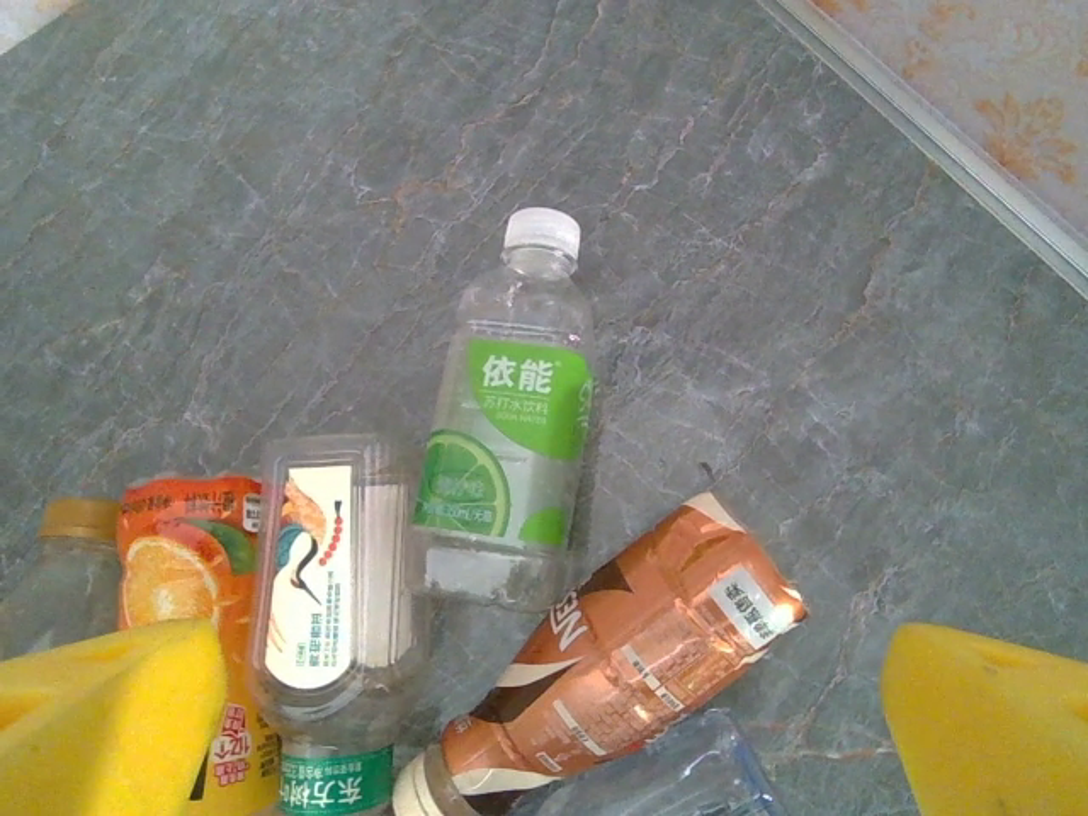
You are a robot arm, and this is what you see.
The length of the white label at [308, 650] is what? Best guess, 7.6 cm.
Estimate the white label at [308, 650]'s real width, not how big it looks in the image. Best guess: 3.0 cm.
